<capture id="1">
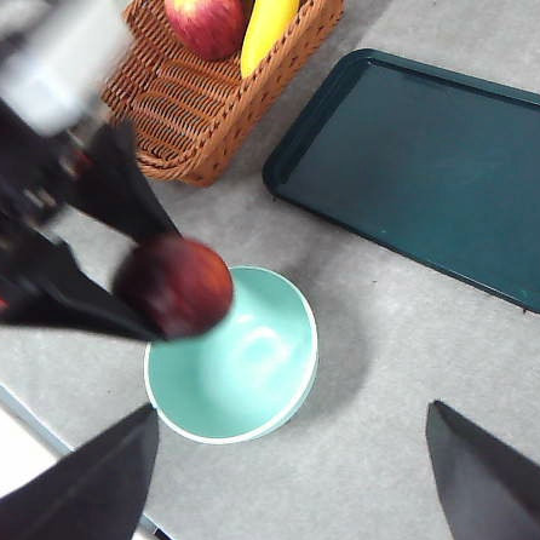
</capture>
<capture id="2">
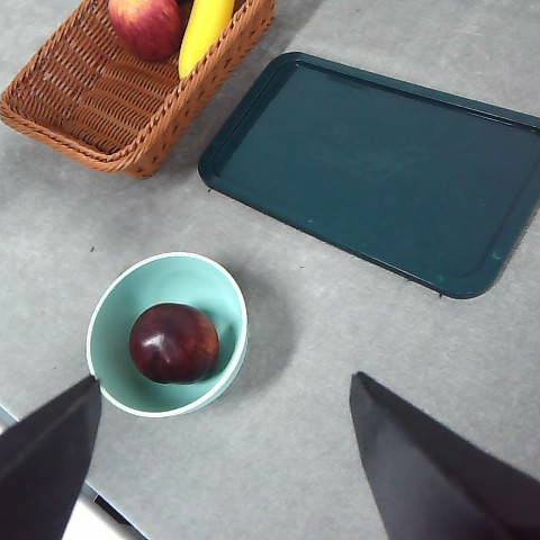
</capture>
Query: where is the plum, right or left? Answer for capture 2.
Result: Left.
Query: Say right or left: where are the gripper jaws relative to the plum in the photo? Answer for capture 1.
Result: Right.
